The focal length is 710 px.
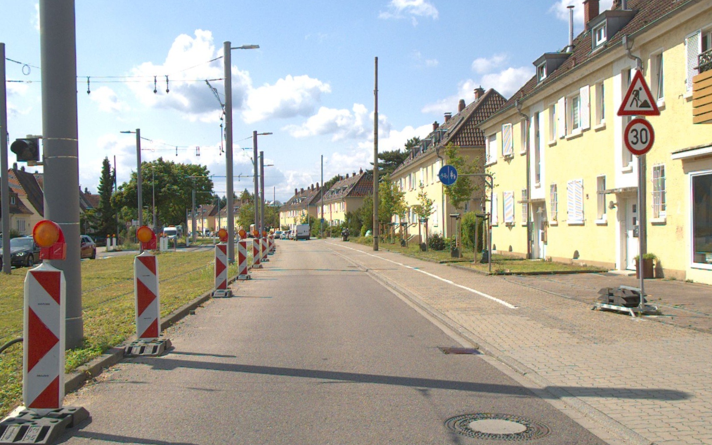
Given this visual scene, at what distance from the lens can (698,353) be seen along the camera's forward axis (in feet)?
27.4

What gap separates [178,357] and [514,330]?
4897 mm

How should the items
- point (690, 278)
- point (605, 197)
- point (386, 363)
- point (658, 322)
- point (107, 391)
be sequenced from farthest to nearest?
point (605, 197)
point (690, 278)
point (658, 322)
point (386, 363)
point (107, 391)

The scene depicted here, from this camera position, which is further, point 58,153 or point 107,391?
point 58,153

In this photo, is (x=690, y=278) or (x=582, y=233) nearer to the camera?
(x=690, y=278)

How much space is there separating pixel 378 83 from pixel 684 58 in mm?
30181

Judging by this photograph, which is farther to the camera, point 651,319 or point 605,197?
point 605,197

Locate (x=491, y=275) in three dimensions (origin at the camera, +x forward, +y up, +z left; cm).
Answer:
(2066, -148, -396)

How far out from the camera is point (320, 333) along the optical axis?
10610mm

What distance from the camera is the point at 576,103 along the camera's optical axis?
998 inches

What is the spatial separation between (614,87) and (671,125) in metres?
3.51

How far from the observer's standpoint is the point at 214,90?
92.9ft

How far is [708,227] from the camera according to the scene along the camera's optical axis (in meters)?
17.1

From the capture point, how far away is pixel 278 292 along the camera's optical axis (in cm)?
1755

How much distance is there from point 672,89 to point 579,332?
10.7 meters

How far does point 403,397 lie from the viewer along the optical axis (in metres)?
6.63

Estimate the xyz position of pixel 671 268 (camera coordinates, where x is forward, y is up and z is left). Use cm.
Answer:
(1843, -112, -816)

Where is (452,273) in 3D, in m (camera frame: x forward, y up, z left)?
(22.23, -1.52, -3.04)

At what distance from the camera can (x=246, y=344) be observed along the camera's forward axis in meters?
9.54

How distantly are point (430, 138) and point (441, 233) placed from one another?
43.4 ft

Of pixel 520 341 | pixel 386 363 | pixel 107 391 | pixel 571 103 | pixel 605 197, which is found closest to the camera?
pixel 107 391

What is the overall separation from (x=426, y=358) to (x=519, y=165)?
2360cm

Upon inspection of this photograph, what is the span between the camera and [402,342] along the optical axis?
9881 millimetres
